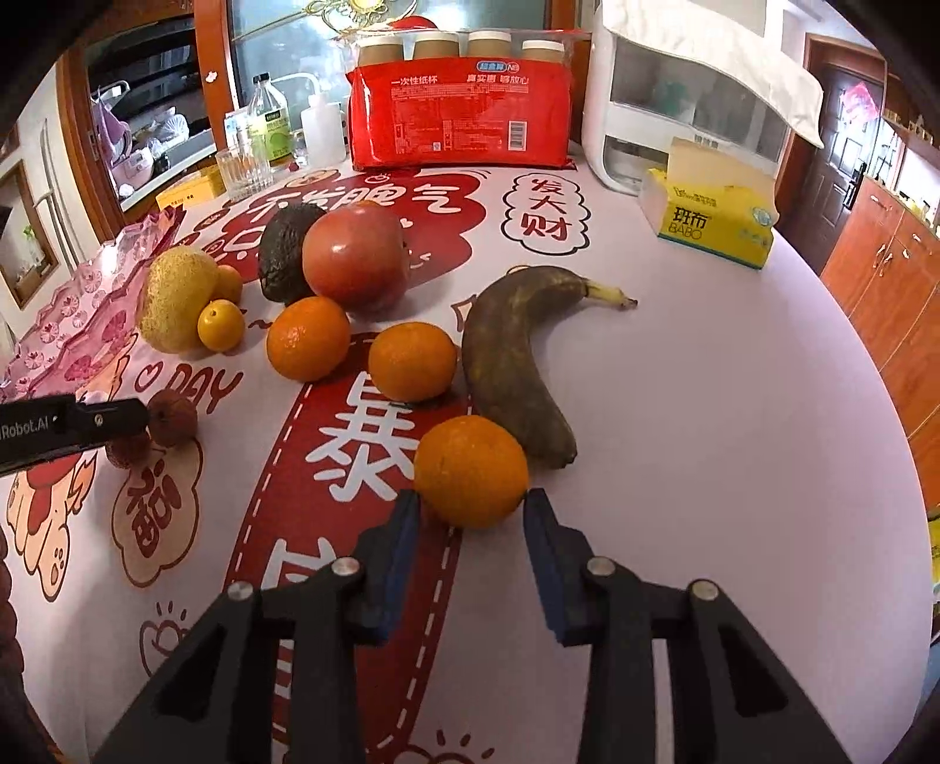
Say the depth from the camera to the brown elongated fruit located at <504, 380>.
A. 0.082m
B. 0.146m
B. 0.146m
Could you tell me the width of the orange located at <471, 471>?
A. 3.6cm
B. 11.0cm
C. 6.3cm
A. 3.6cm
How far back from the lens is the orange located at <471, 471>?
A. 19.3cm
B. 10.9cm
B. 10.9cm
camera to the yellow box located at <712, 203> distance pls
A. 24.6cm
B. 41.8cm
A. 24.6cm
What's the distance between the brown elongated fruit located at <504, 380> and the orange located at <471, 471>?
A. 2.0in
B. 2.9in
A. 2.0in
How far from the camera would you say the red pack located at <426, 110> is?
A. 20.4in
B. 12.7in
B. 12.7in
